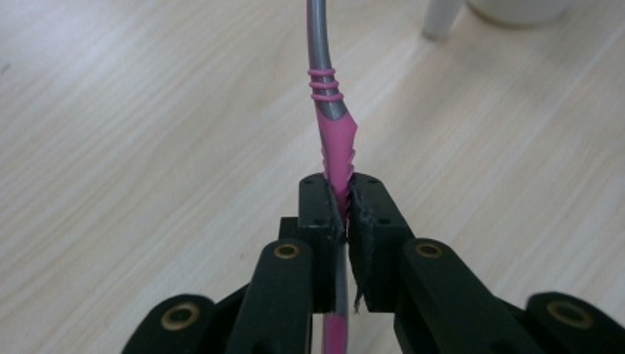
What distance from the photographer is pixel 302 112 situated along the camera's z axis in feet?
0.643

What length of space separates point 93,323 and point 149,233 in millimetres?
51

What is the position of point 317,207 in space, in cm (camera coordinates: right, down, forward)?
(0.1, 0.8, 8.4)

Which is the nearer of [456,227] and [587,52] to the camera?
[456,227]

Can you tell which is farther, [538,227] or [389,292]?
[538,227]

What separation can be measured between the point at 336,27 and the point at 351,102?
59mm

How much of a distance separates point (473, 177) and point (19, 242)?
256 mm

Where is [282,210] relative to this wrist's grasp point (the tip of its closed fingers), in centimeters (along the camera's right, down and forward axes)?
(-2.6, 1.1, 6.4)

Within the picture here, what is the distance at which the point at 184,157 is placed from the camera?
19.0 centimetres

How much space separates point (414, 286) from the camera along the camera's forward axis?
0.208 ft

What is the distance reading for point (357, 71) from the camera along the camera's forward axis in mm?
204

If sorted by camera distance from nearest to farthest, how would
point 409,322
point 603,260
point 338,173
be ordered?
point 409,322 < point 338,173 < point 603,260

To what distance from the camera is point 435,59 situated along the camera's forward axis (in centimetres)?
20.4

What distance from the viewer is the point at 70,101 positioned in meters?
0.205

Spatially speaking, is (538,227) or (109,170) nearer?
(538,227)

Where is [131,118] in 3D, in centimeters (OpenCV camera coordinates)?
(-11.3, -3.7, 20.0)

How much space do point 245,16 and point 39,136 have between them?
0.153 m

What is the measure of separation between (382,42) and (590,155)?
13.8 centimetres

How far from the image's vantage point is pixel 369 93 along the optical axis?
198 mm

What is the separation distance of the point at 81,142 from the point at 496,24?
27.6 centimetres

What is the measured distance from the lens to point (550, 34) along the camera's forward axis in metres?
0.206

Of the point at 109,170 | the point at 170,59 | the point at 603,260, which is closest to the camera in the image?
the point at 603,260

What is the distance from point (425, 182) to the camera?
0.179m

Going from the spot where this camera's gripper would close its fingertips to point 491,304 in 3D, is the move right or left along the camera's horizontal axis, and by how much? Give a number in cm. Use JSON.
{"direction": "right", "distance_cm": 2.1}

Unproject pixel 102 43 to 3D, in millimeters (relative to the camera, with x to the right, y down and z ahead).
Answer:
(-145, -92, 219)

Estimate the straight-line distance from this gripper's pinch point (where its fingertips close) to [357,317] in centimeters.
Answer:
7.9

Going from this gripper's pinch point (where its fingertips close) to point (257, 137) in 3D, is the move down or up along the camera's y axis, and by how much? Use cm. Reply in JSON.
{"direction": "up", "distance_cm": 3.1}
